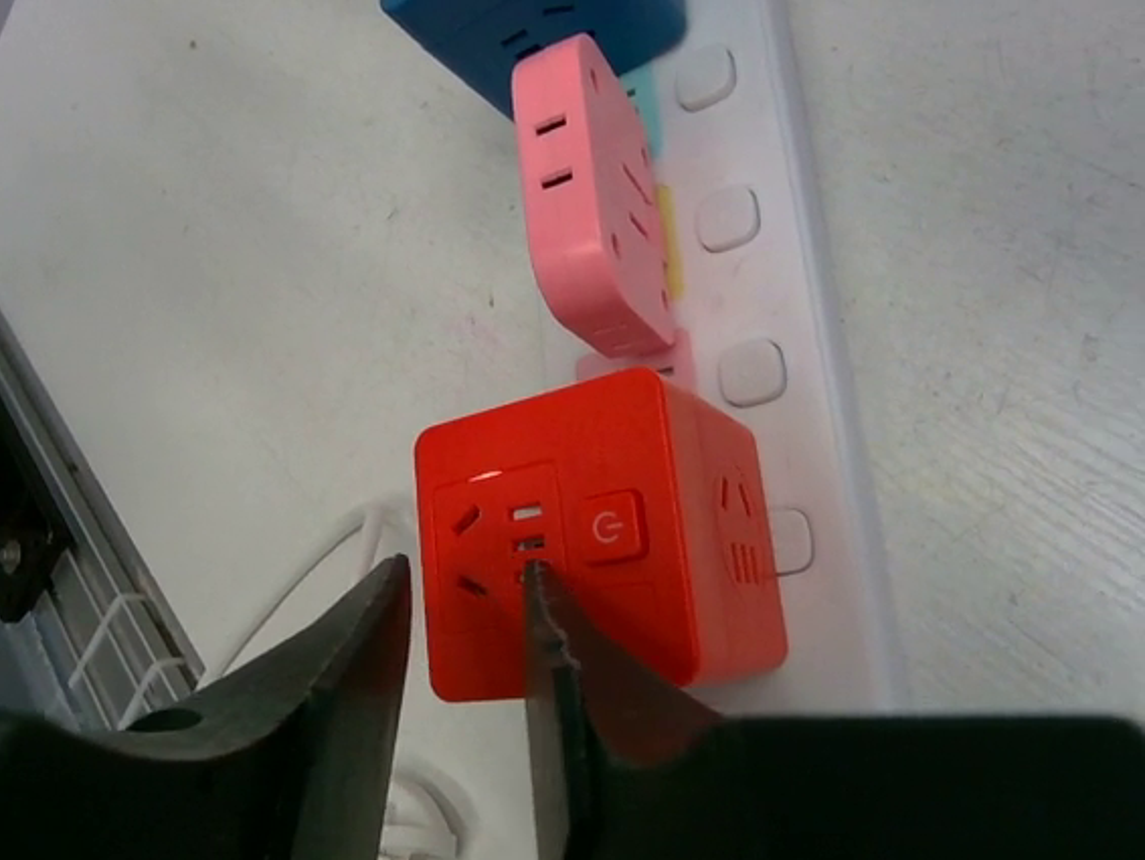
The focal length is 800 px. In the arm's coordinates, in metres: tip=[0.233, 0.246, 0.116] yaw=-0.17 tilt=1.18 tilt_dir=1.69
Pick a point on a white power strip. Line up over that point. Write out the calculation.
White power strip: at (721, 102)
Where the gripper would land: (496, 581)
Offset right in the picture ~ 0.035 m
Offset up in the picture ~ 0.129 m
Picture right, in the arm's axes = (cos(yaw), sin(yaw)) = (cos(-0.17), sin(-0.17)) = (0.986, -0.169)
Picture up, in the arm's axes = (-sin(yaw), cos(yaw)) = (0.169, 0.986)
Move = offset right * picture right + offset up * picture up = 0.035 * (0.986, -0.169) + 0.129 * (0.169, 0.986) = (0.056, 0.121) m
Goal = tip + move = (0.233, 0.246) + (0.056, 0.121) = (0.289, 0.367) m
Distance to move = sqrt(0.056**2 + 0.121**2) = 0.133 m
Lined up before moving (within 0.02 m)? 0.133 >= 0.02, so no
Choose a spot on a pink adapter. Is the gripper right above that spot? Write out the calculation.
Pink adapter: at (593, 223)
Where the gripper would land: (496, 581)
Offset right in the picture ~ 0.023 m
Offset up in the picture ~ 0.071 m
Picture right, in the arm's axes = (cos(yaw), sin(yaw)) = (cos(-0.17), sin(-0.17)) = (0.986, -0.169)
Picture up, in the arm's axes = (-sin(yaw), cos(yaw)) = (0.169, 0.986)
Move = offset right * picture right + offset up * picture up = 0.023 * (0.986, -0.169) + 0.071 * (0.169, 0.986) = (0.035, 0.066) m
Goal = tip + move = (0.233, 0.246) + (0.035, 0.066) = (0.268, 0.312) m
Distance to move = sqrt(0.035**2 + 0.066**2) = 0.075 m
Lined up (within 0.02 m)? 0.075 >= 0.02, so no
